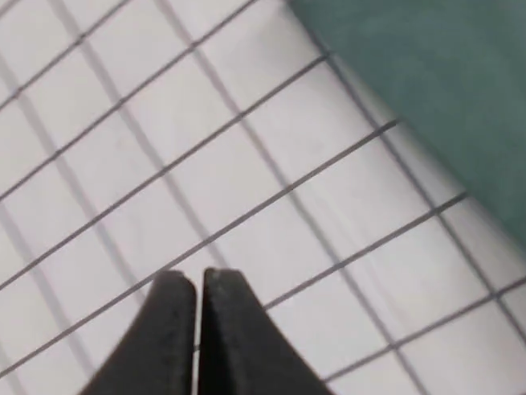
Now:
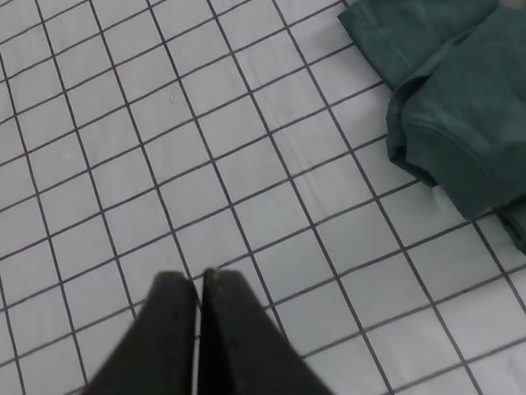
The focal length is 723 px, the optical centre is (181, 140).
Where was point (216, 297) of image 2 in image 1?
on the gripper
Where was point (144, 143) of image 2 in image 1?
[97, 217]
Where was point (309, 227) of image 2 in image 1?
[384, 354]
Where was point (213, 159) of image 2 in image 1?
[206, 243]
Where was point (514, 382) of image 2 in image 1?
out of view
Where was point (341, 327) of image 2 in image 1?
out of view
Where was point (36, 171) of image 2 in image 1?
out of view
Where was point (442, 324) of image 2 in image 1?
out of view
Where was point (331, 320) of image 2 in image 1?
out of view
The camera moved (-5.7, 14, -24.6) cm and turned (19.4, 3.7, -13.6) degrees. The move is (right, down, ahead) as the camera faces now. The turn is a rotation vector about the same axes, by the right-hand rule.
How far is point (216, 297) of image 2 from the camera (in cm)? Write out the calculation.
Match in image 1: it moves with the camera, so can't triangulate
Depth by eye: about 10.7 cm
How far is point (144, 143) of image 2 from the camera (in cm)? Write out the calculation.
Match in image 1: (97, 217)
Lens distortion: small
Without the rotation = (97, 217) rotated by (-19.4, -3.7, 13.6) degrees = (-10, 453)
Parallax in y = 453 - 143 = 310 px
Pixels from centre = 453 - 140 = 313 px
Depth = (focal length * move down - pixels from centre * move ahead) / parallax = (723 * 14 - 313 * (-24.6)) / 310 = (10122 - (-7699.8)) / 310 = 17821.8 / 310 = 57.5 cm
